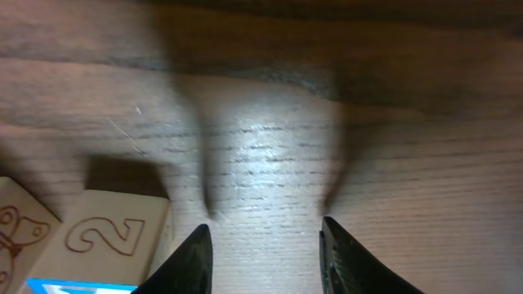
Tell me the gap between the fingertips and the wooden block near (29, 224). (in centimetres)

7.8 cm

